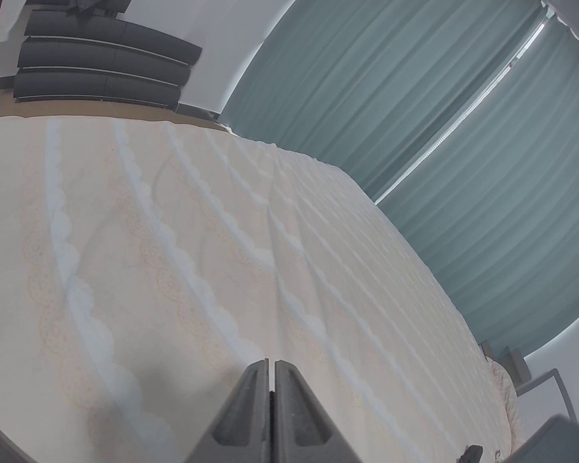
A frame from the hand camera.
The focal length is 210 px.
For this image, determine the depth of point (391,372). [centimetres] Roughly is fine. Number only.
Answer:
20
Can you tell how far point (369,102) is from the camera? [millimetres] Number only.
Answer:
1235
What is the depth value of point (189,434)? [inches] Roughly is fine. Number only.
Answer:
3
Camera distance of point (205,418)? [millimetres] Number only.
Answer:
78
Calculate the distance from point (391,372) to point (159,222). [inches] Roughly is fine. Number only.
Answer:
12
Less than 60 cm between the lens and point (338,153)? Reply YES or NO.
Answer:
NO
